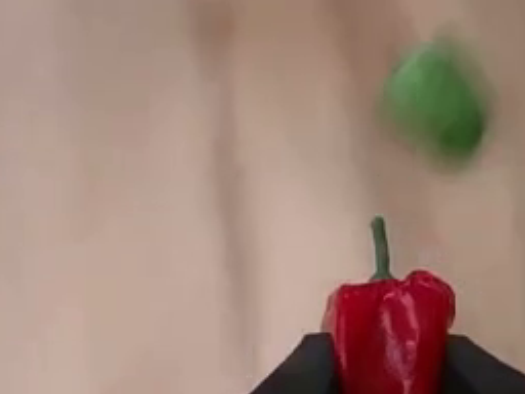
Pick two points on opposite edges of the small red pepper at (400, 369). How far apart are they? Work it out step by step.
Actual span ≈ 1.5 cm
Edge pixels: (340, 368), (442, 370)
Span in pixels = √((442 − 340)² + (370 − 368)²) = 102 px
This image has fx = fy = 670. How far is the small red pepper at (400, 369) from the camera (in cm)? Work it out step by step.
Depth = focal length × actual span ÷ span in pixels = 670 × 1.5 ÷ 102 = 9.9 cm
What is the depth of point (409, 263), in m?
0.211
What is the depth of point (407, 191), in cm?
21.7
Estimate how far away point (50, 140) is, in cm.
22.4
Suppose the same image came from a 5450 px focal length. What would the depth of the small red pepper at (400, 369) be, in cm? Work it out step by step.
Depth = focal length × actual span ÷ span in pixels = 5450 × 1.5 ÷ 102 = 80.1 cm
